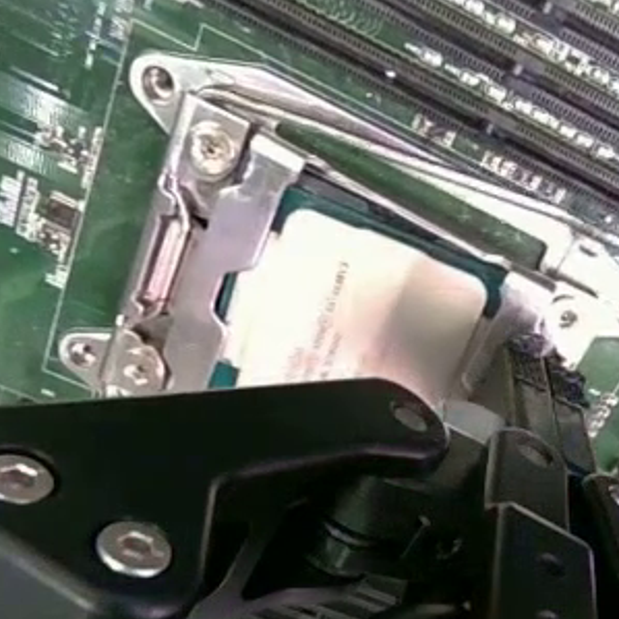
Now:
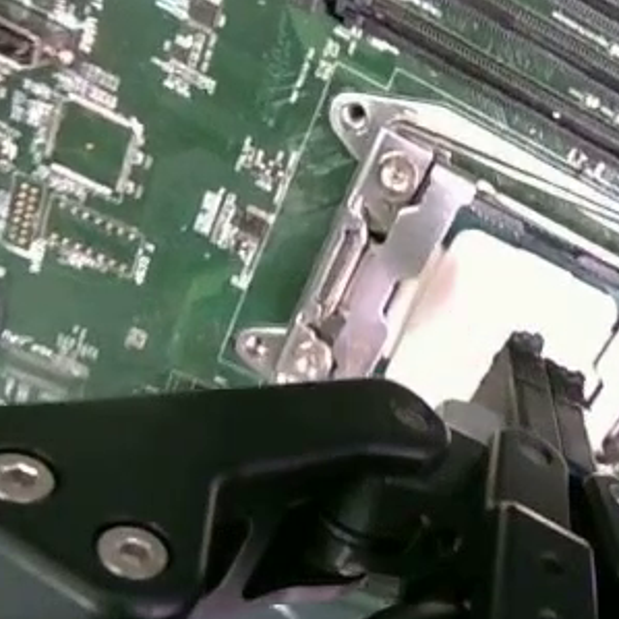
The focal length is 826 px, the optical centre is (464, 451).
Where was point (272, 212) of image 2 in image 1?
[81, 198]
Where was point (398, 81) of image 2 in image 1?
[206, 40]
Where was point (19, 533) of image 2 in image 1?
on the gripper
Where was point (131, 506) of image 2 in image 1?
on the gripper
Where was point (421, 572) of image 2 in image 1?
on the gripper
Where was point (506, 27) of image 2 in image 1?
out of view
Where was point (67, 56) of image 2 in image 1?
out of view
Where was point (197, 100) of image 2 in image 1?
out of view
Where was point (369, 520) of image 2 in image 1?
on the gripper
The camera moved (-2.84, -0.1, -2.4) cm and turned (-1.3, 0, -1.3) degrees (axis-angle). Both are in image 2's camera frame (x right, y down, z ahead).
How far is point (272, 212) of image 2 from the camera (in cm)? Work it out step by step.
Match in image 1: (81, 198)
Lens distortion: small
Without the rotation = (81, 198) rotated by (1.3, 0, 1.3) degrees = (84, 169)
Shift in x = 84 - 272 = -188 px
Pixels from centre = 84 - 464 = -380 px
Depth = (focal length * move right - pixels from centre * move ahead) / shift = (826 * (-2.84) - (-380) * (-2.4)) / (-188) = (-2345.84 - 912) / (-188) = -3257.84 / (-188) = 17.3 cm
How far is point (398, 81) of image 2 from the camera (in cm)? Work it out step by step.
Match in image 1: (206, 40)
Lens distortion: small
Without the rotation = (206, 40) rotated by (1.3, 0, 1.3) degrees = (213, 10)
Shift in x = 213 - 398 = -185 px
Pixels from centre = 213 - 464 = -251 px
Depth = (focal length * move right - pixels from centre * move ahead) / shift = (826 * (-2.84) - (-251) * (-2.4)) / (-185) = (-2345.84 - 602.4) / (-185) = -2948.24 / (-185) = 15.9 cm
